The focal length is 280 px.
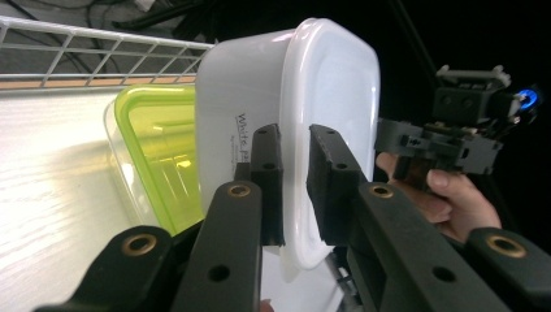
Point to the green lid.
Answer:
[159,150]

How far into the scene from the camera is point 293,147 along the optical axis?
108 millimetres

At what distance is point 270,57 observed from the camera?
12.1 centimetres

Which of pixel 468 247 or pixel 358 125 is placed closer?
pixel 468 247

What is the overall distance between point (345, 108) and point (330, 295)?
1.855 ft

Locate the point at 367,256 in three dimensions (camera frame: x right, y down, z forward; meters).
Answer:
(0.024, 0.027, 0.074)

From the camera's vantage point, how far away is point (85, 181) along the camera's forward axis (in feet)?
0.544

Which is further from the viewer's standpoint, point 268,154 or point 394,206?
point 268,154

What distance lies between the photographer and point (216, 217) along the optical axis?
64 millimetres

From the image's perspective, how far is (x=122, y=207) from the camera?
177 mm

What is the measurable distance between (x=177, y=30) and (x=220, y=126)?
1457 millimetres

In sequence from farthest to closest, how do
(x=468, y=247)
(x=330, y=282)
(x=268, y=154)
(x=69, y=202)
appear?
(x=330, y=282)
(x=69, y=202)
(x=268, y=154)
(x=468, y=247)

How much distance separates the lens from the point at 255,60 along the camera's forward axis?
0.416 feet

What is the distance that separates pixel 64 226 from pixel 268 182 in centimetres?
13.4

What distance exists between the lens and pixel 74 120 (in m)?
0.176

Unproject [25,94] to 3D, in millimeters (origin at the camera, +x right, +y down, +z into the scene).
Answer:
(-144, -36, 161)

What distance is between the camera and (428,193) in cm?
25.6
